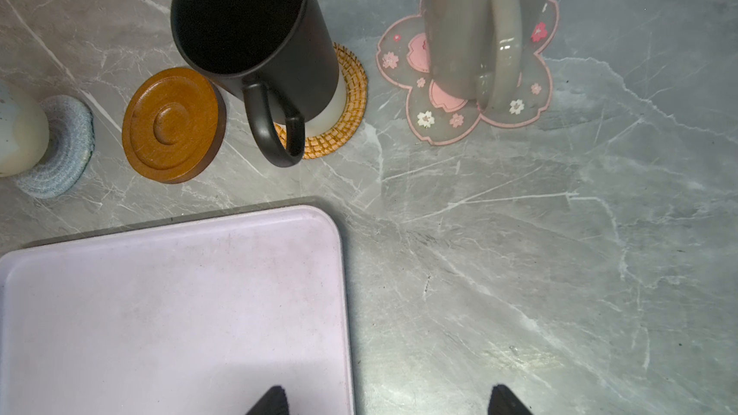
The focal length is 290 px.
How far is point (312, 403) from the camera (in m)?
0.242
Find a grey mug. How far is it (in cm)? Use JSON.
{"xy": [479, 18], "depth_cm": 16.4}
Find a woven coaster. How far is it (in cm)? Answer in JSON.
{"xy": [324, 144], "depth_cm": 26.2}
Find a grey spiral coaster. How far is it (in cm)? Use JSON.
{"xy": [50, 178], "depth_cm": 31.0}
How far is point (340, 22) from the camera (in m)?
0.279
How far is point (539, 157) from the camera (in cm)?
23.5
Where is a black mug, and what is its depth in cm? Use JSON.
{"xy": [226, 46], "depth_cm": 20.7}
